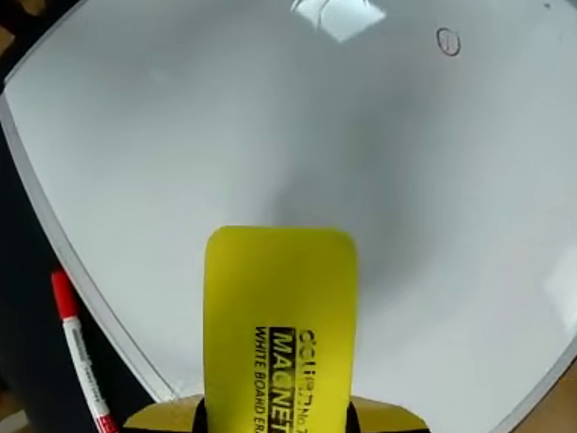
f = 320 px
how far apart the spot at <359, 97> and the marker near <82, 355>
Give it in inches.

~10.8 inches

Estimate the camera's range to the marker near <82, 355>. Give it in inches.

~7.4 inches

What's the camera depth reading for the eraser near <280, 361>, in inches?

~3.3 inches

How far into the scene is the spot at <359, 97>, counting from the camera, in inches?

~8.2 inches

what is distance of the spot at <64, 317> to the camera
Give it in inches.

~7.5 inches

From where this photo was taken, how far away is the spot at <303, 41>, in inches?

~8.5 inches

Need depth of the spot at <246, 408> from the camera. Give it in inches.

~3.1 inches

